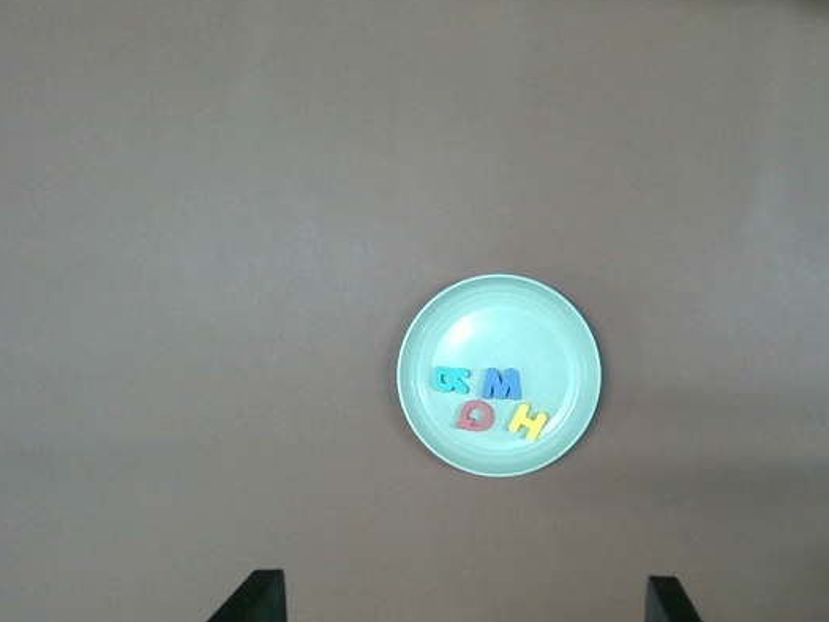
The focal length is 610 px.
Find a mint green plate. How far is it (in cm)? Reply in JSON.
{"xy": [506, 324], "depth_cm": 61.7}
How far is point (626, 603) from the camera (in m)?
0.647
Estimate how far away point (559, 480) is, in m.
0.635
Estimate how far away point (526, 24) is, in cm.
60.0
